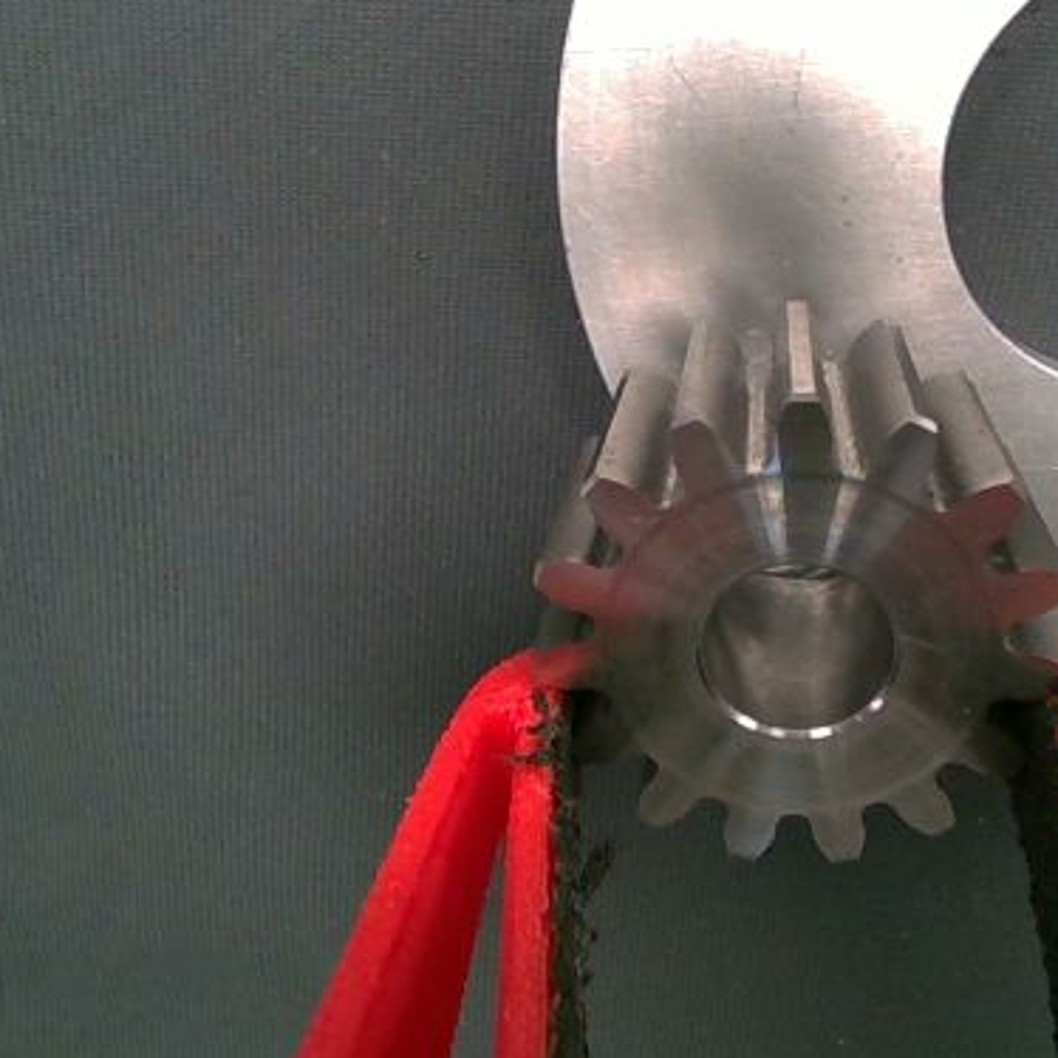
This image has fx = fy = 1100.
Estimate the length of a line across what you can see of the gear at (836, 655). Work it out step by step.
True size ≈ 4.6 cm
Endpoints: (690, 342), (916, 827)
Size in pixels = sqrt((916 - 690)^2 + (827 - 342)^2) = 535 px
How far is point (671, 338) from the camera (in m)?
0.129
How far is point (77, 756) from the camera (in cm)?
16.4
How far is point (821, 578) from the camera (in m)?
0.083
